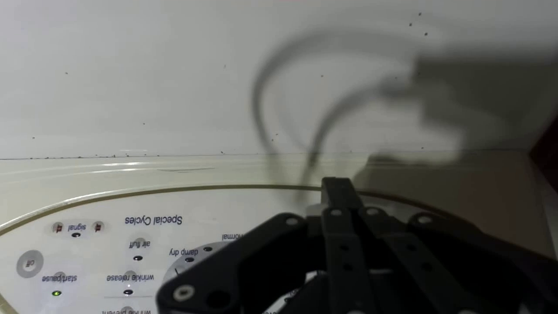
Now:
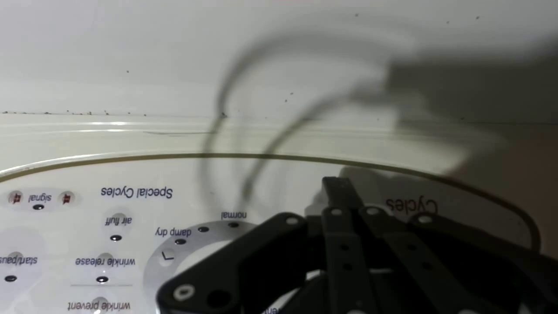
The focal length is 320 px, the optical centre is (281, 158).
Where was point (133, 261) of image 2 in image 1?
[152, 277]
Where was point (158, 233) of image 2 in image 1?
[171, 253]
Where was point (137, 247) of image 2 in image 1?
[155, 265]
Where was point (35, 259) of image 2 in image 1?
[75, 277]
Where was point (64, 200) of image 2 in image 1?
[96, 229]
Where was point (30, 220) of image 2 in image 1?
[69, 245]
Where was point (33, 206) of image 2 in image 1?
[72, 235]
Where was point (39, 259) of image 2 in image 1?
[78, 277]
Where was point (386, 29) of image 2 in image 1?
[347, 86]
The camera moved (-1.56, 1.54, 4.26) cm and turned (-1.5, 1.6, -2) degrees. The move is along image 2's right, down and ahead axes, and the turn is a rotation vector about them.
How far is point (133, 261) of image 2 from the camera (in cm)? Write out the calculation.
In image 1: (152, 277)
Lens distortion: small
With the camera's turn undone = (152, 277) rotated by (1.5, -1.6, 2) degrees = (139, 264)
Disparity in x = 139 − 133 = 6 px, too small to triangulate
Estimated depth ≈ 17.9 cm
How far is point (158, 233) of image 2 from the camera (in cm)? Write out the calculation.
In image 1: (171, 253)
Lens distortion: small
With the camera's turn undone = (171, 253) rotated by (1.5, -1.6, 2) degrees = (159, 241)
Disparity in y = 241 − 233 = 8 px, too small to triangulate
Estimated depth ≈ 18.4 cm
